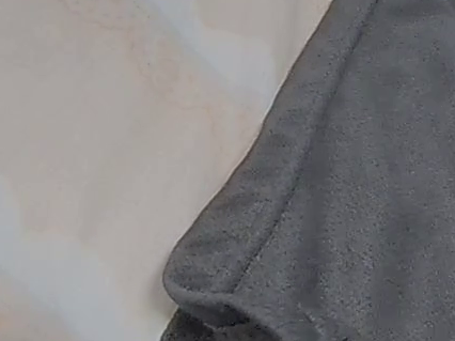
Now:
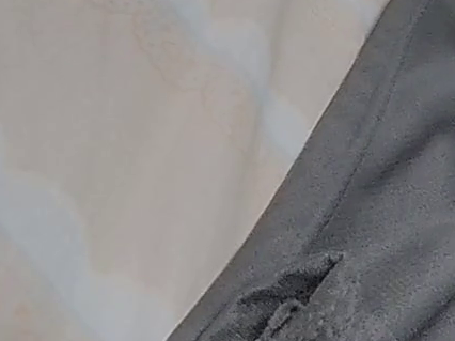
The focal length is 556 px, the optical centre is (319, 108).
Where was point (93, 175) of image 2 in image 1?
out of view
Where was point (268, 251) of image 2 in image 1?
[322, 26]
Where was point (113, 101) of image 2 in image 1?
out of view
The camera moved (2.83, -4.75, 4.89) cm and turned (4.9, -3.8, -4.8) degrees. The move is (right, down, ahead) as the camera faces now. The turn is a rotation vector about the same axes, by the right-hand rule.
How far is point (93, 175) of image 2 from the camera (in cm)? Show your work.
Match in image 1: out of view, so can't triangulate
Estimated depth ≈ 12.2 cm
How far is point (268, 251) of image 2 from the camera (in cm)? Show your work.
Match in image 1: (322, 26)
Lens distortion: small
Corrected for the turn = (322, 26) rotated by (-4.9, 3.8, 4.8) degrees = (364, 76)
Shift in y = 76 − 251 = -175 px
Pixels from centre = 76 − 108 = -32 px
Depth = (focal length × move down − pixels from centre × move ahead) ÷ shift = (556 × (-4.75) − (-32) × 4.89) ÷ (-175) = (-2641 − (-156.48)) ÷ (-175) = -2484.52 ÷ (-175) = 14.2 cm
